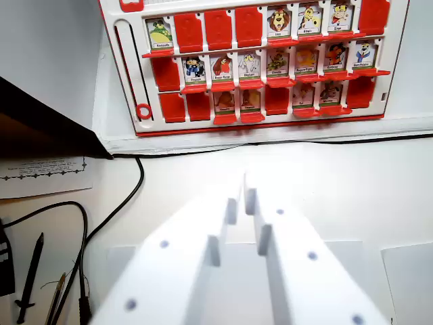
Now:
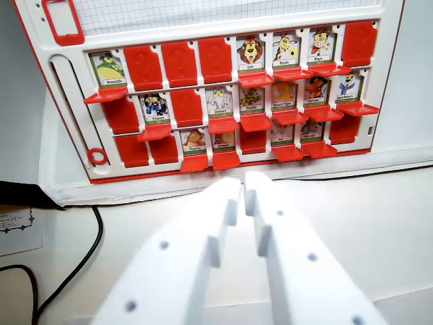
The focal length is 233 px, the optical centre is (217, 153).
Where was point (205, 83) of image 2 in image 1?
[238, 47]
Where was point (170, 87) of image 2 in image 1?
[208, 50]
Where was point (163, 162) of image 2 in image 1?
[197, 120]
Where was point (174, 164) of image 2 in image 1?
[206, 121]
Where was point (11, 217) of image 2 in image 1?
[67, 162]
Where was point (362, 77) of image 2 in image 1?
[377, 46]
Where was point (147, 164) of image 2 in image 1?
[184, 120]
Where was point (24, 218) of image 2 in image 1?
[78, 164]
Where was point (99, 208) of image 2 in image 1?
[141, 159]
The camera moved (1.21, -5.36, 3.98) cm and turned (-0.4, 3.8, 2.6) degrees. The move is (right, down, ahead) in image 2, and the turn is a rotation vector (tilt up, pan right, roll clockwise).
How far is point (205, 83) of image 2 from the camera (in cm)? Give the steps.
Same point in image 1: (238, 47)
Lens distortion: small
With the camera's turn undone = (238, 47) rotated by (0.4, -3.8, -2.6) degrees = (218, 45)
Disparity in y = 45 - 83 = -38 px
Pixels from centre = 45 - 153 = -108 px
Depth = (focal length × move down - pixels from centre × move ahead) / disparity = (233 × (-5.36) - (-108) × 3.98) / (-38) = (-1248.88 - (-429.84)) / (-38) = -819.04 / (-38) = 21.6 cm
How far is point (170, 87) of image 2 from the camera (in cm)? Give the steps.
Same point in image 1: (208, 50)
Lens distortion: small
With the camera's turn undone = (208, 50) rotated by (0.4, -3.8, -2.6) degrees = (188, 48)
Disparity in y = 48 - 87 = -39 px
Pixels from centre = 48 - 153 = -105 px
Depth = (focal length × move down - pixels from centre × move ahead) / disparity = (233 × (-5.36) - (-105) × 3.98) / (-39) = (-1248.88 - (-417.9)) / (-39) = -830.98 / (-39) = 21.3 cm
